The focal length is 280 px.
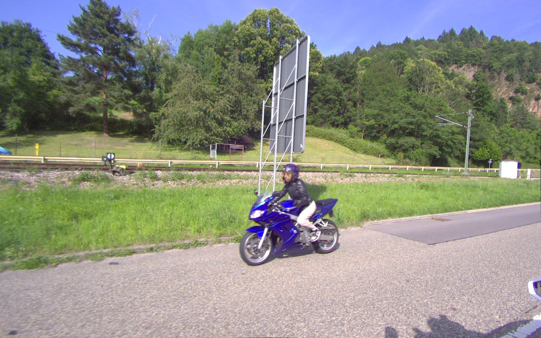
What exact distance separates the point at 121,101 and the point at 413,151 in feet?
148

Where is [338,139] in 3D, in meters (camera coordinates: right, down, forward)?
(13.37, -6.11, 56.01)

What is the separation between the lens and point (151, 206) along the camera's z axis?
281 inches

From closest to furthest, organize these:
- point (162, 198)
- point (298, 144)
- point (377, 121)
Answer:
1. point (298, 144)
2. point (162, 198)
3. point (377, 121)

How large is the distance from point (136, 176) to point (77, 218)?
5.84 m

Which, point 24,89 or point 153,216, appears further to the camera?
point 24,89

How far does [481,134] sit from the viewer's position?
57655 mm

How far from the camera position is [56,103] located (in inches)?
1487

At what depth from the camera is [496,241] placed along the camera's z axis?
607 cm

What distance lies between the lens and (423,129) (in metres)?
53.1

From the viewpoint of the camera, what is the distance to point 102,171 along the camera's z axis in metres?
10.9

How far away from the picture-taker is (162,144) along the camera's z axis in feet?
112

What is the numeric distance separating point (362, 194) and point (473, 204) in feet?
15.4

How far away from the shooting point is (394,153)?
5165cm

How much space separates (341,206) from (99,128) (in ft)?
149

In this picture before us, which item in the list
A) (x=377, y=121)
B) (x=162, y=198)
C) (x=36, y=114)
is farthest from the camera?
(x=377, y=121)

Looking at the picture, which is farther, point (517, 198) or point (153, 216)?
point (517, 198)

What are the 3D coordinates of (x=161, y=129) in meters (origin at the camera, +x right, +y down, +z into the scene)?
(-14.32, -5.15, 35.63)

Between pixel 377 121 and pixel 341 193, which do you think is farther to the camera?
pixel 377 121

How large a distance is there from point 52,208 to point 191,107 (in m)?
29.2

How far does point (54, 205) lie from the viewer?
5651 mm

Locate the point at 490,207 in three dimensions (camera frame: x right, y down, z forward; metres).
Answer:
(9.31, 1.49, 11.82)

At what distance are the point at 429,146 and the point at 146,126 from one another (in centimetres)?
4731
